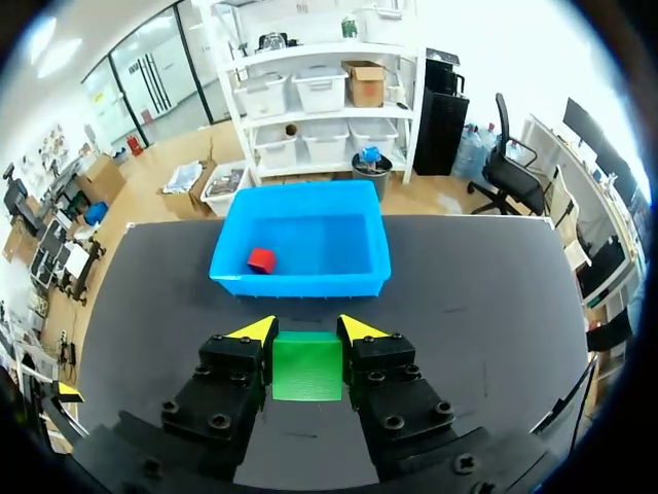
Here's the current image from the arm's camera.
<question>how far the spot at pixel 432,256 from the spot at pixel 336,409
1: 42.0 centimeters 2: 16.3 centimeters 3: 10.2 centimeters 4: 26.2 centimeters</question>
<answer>4</answer>
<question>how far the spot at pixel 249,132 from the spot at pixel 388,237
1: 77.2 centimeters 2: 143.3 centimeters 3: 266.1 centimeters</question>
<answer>2</answer>
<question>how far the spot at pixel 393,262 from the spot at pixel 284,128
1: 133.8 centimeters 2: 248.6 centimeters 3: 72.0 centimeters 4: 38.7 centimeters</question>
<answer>1</answer>
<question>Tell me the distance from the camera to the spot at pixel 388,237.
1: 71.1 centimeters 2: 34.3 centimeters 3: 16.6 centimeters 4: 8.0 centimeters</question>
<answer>2</answer>
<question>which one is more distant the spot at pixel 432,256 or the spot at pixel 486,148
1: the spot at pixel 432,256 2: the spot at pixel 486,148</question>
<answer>2</answer>
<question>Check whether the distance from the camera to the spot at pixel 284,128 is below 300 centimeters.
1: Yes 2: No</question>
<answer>1</answer>
